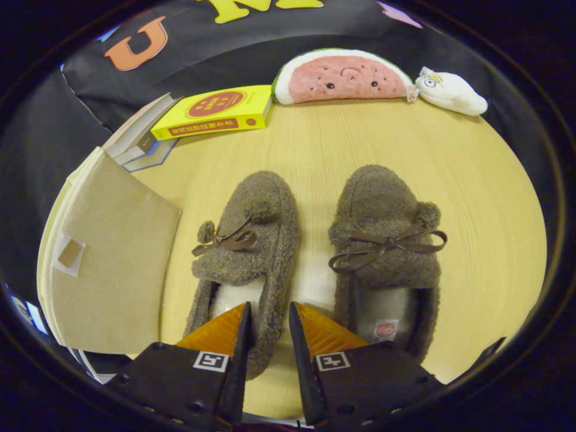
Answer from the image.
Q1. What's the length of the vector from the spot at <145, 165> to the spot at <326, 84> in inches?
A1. 17.7 inches

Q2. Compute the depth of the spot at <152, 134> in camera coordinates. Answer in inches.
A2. 13.2 inches

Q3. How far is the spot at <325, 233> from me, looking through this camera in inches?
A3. 7.6 inches

